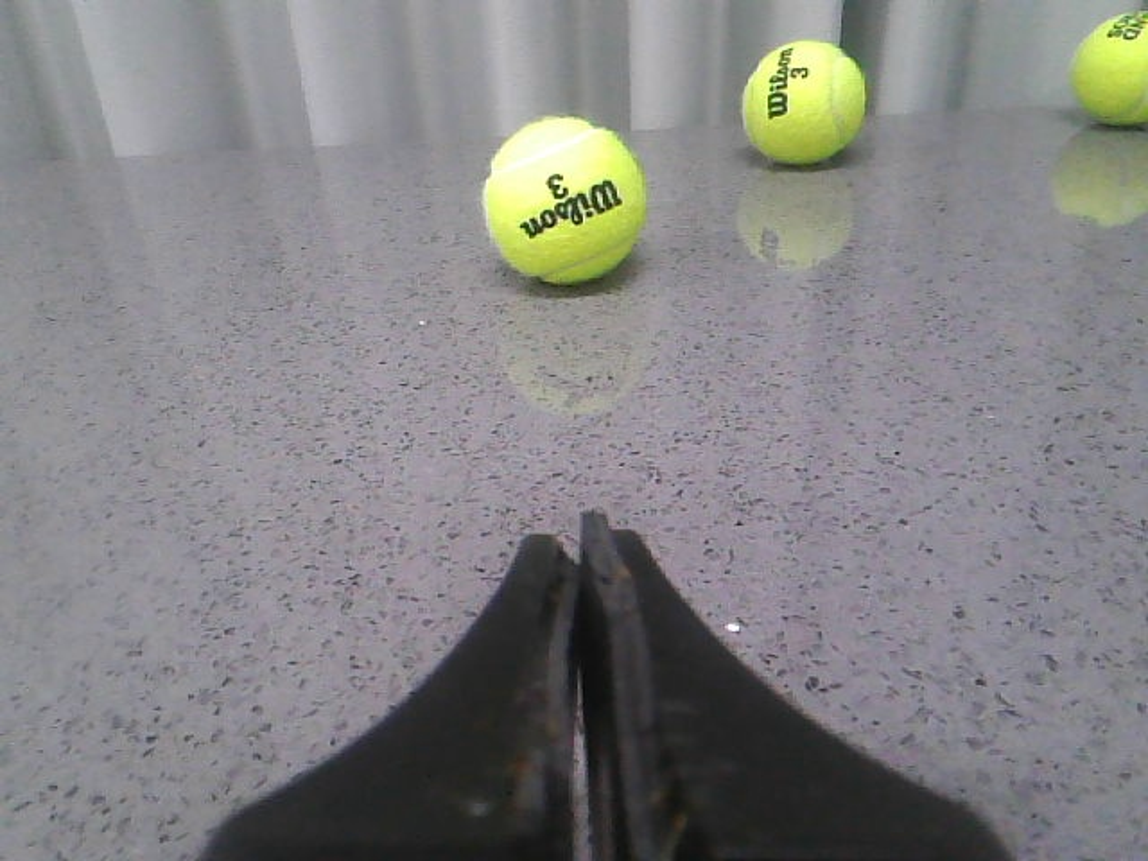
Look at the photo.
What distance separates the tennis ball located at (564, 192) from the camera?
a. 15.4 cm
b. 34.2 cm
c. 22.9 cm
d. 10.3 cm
b
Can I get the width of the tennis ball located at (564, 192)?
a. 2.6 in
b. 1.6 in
a
